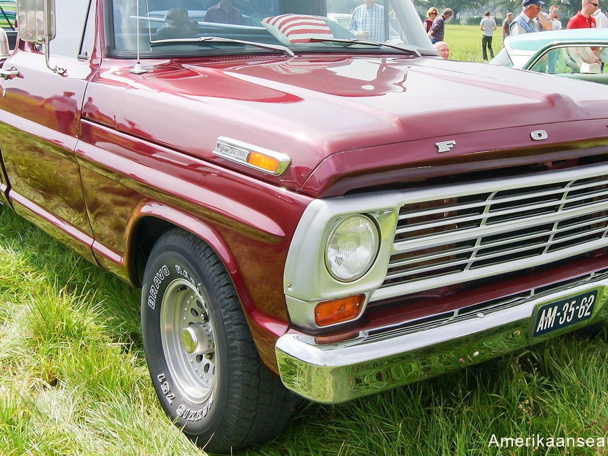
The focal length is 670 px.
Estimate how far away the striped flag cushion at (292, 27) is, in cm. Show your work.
Edge pixels: (267, 30), (328, 25)
Real size ≈ 31.3 cm
Apparent size = √((328 − 267)² + (30 − 25)²) = 61 px
Distance = focal length × real size ÷ apparent size = 670 × 31.3 ÷ 61 = 343.8 cm
